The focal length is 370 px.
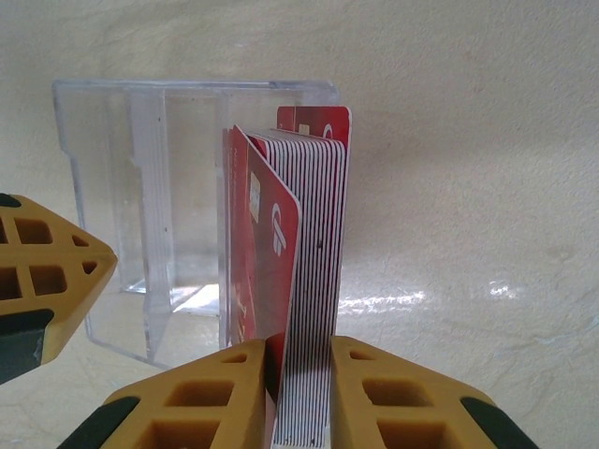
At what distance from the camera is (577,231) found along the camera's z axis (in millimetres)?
143

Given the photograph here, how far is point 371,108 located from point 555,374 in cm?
14.1

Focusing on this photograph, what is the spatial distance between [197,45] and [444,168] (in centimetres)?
11.5

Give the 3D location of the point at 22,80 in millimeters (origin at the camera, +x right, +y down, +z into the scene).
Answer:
(-133, -69, 177)

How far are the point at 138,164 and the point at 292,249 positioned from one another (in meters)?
0.127

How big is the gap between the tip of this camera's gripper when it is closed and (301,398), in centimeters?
1.2

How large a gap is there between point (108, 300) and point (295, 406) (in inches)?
5.91

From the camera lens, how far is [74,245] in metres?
0.129

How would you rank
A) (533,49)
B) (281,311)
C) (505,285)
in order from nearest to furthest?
(281,311) → (533,49) → (505,285)

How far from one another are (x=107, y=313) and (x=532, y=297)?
214mm

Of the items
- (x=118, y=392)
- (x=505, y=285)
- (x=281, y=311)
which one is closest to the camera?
(x=118, y=392)

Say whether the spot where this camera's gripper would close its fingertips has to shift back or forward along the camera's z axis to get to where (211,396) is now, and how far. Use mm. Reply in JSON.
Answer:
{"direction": "back", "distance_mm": 20}

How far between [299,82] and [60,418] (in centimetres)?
26.0

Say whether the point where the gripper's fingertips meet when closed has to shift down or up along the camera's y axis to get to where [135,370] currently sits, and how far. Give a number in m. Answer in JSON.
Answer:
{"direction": "down", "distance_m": 0.053}

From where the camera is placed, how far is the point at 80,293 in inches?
4.73

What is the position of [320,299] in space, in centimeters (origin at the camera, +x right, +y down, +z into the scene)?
(0.6, 1.9, 8.9)

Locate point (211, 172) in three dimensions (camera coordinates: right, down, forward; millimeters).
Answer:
(-40, -23, 169)

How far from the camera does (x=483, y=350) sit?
0.541 ft

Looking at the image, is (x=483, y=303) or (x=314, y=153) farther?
(x=483, y=303)

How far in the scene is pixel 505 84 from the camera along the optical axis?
13.5 centimetres

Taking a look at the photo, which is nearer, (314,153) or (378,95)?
(314,153)

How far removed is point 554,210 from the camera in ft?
0.468

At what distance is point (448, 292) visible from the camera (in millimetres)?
161

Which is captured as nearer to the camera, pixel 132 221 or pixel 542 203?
pixel 542 203

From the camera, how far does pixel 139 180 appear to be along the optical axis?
178mm

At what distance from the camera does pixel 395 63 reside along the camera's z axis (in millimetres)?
141

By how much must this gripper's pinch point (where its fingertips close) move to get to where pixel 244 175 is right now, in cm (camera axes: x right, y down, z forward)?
(-1.5, -4.7, 0.9)
